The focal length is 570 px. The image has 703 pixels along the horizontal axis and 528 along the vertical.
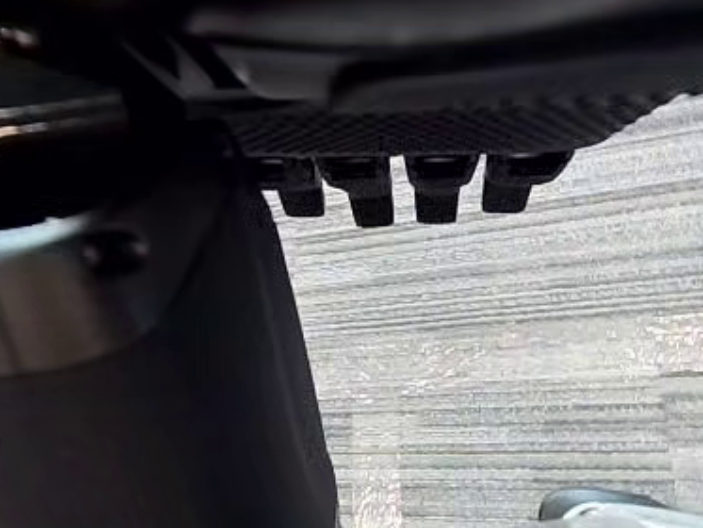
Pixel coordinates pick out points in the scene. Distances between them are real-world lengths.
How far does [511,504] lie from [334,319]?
0.275 metres

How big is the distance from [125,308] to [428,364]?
1.920 feet

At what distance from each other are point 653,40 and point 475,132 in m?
0.024

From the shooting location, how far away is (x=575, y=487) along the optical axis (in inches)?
20.76

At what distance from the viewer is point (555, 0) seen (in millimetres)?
44

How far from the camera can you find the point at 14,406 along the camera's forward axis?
0.042 m

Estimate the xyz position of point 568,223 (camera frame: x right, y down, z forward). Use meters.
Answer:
(0.233, -0.043, 0.603)

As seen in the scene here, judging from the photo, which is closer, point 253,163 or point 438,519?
point 253,163

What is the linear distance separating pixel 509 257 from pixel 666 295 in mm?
158

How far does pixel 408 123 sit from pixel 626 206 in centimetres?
59.4

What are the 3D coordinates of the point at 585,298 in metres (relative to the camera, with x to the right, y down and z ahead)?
(0.242, 0.036, 0.574)

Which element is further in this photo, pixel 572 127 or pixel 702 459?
pixel 702 459

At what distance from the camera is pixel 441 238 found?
647 mm

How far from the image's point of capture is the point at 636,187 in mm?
589

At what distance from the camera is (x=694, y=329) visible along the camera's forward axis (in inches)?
20.93

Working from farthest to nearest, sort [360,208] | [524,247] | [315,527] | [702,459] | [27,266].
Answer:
[524,247] → [702,459] → [360,208] → [315,527] → [27,266]

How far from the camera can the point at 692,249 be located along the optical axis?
21.76 inches

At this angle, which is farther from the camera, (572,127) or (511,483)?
(511,483)

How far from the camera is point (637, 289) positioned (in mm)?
559

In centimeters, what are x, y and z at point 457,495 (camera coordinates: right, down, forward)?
(10.8, 23.5, 56.1)

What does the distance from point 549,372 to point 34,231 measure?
581mm

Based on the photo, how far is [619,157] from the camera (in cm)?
60.4

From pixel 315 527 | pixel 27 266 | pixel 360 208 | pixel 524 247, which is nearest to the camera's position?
pixel 27 266
